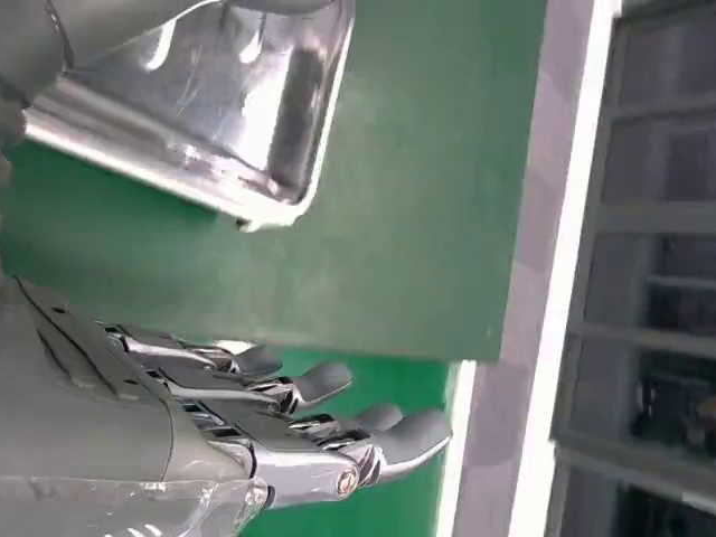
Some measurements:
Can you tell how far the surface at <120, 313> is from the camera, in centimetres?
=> 27.2 centimeters.
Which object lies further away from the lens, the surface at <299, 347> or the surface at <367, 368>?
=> The surface at <367, 368>.
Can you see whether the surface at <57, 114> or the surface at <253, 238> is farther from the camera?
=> The surface at <253, 238>.
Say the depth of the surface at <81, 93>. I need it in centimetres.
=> 17.8 centimeters.
